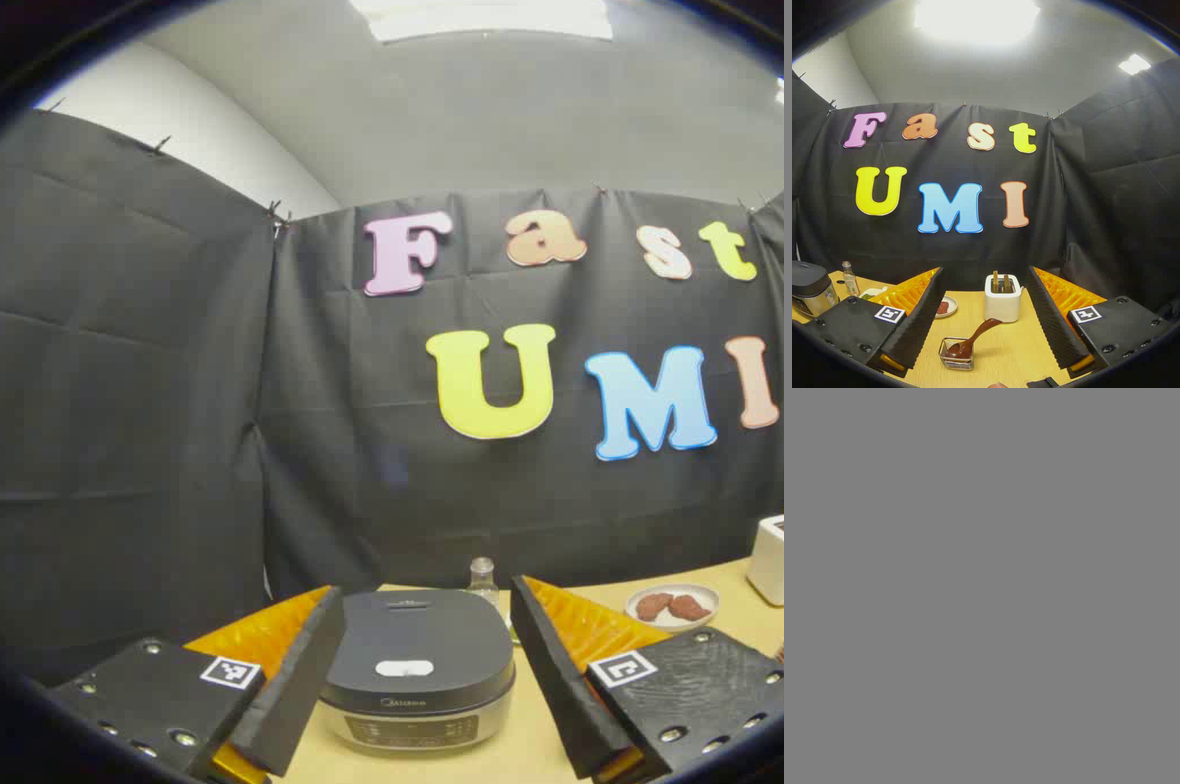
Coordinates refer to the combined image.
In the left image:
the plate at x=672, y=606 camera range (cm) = 43.8
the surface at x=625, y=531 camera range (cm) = 76.5
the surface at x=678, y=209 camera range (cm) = 93.4
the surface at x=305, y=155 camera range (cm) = 249.7
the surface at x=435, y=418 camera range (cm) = 100.4
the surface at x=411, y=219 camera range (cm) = 122.1
